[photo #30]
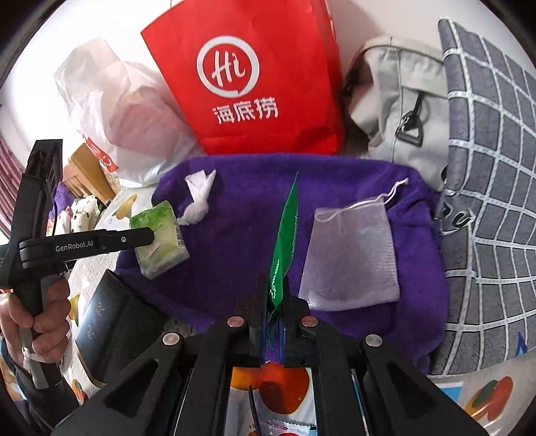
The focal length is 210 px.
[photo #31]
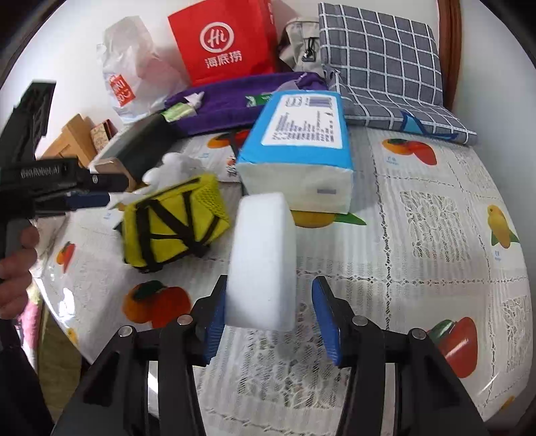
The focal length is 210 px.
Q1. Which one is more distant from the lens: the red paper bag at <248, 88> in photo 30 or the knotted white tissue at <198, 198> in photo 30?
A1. the knotted white tissue

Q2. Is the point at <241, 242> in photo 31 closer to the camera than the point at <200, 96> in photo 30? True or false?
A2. true

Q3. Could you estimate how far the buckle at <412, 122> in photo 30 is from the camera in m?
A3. 0.165 metres

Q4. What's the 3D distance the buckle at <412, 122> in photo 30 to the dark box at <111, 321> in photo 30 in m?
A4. 0.369 metres

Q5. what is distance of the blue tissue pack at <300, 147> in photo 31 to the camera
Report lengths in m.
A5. 0.148 metres

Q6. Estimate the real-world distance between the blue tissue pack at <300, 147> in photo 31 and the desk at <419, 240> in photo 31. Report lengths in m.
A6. 0.131 metres

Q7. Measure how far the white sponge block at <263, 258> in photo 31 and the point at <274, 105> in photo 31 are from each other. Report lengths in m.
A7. 0.177 metres

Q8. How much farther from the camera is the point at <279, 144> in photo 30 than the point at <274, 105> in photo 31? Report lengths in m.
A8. 0.063 metres

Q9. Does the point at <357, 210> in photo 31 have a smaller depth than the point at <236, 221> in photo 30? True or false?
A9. true

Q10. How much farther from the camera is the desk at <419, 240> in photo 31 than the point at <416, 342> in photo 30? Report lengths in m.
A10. 0.049 metres

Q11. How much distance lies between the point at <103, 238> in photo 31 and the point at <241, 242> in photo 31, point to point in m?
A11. 0.228 metres

